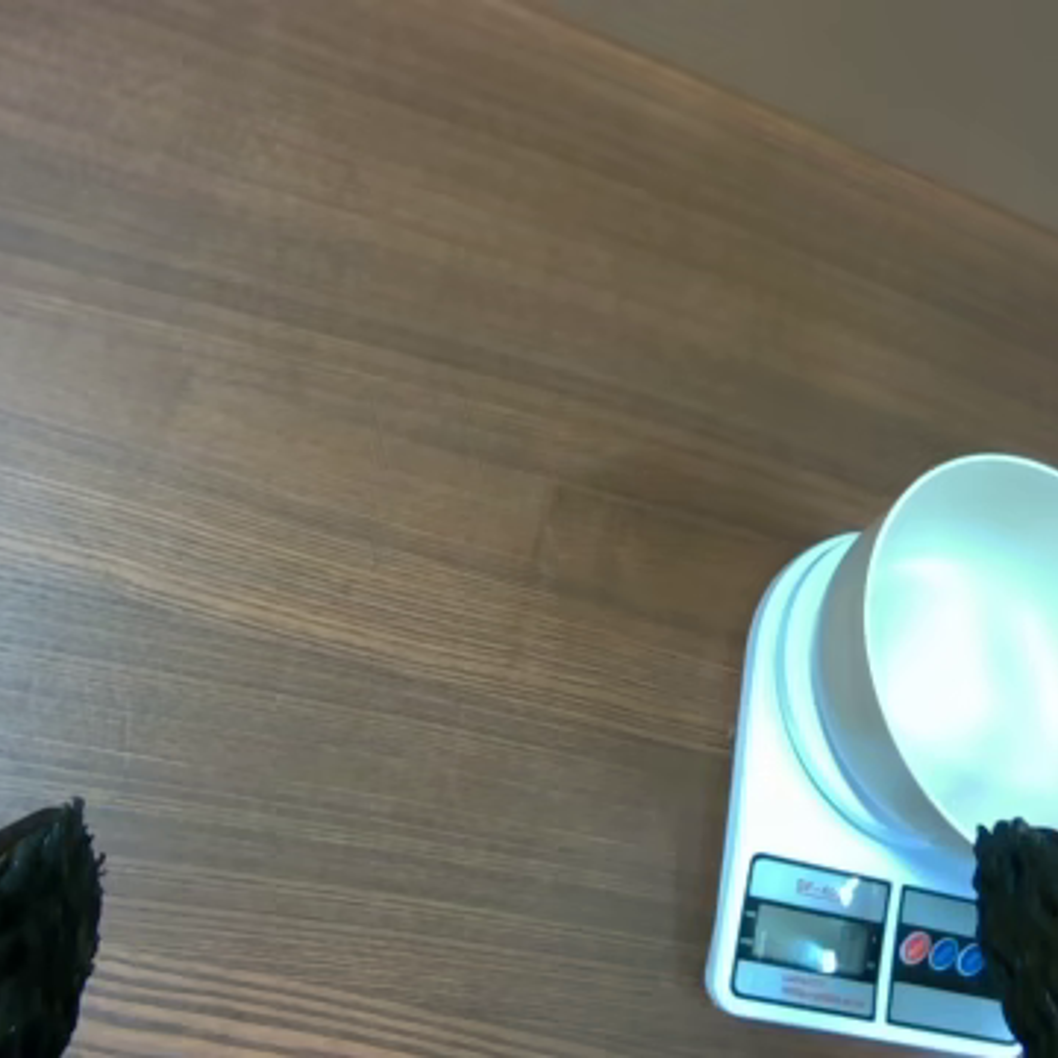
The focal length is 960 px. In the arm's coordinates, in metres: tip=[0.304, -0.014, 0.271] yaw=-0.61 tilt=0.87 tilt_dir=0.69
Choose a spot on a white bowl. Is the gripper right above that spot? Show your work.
White bowl: at (1012, 671)
Going straight down, the gripper lands at: (319, 889)
Gap right in the picture ≈ 0.294 m
Gap up in the picture ≈ 0.096 m
Picture right, in the arm's axes = (cos(yaw), sin(yaw)) = (cos(-0.61), sin(-0.61)) = (0.820, -0.573)
Picture up, in the arm's axes = (-sin(yaw), cos(yaw)) = (0.573, 0.820)
Move = gap right × picture right + gap up × picture up = 0.294 × (0.820, -0.573) + 0.096 × (0.573, 0.820) = (0.296, -0.090) m
Target = tip + move = (0.304, -0.014) + (0.296, -0.090) = (0.600, -0.104) m
Distance to move = √(0.296² + (-0.090)²) = 0.309 m
Lined up (within 0.02 m)? 0.309 ≥ 0.02, so no
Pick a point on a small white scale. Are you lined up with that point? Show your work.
Small white scale: at (841, 950)
Going straight down, the gripper lands at: (319, 889)
Gap right in the picture ≈ 0.210 m
Gap up in the picture ≈ -0.021 m
Picture right, in the arm's axes = (cos(yaw), sin(yaw)) = (cos(-0.61), sin(-0.61)) = (0.820, -0.573)
Picture up, in the arm's axes = (-sin(yaw), cos(yaw)) = (0.573, 0.820)
Move = gap right × picture right + gap up × picture up = 0.210 × (0.820, -0.573) + (-0.021) × (0.573, 0.820) = (0.160, -0.138) m
Target = tip + move = (0.304, -0.014) + (0.160, -0.138) = (0.464, -0.152) m
Distance to move = √(0.160² + (-0.138)²) = 0.211 m
Lined up (within 0.02 m)? 0.211 ≥ 0.02, so no
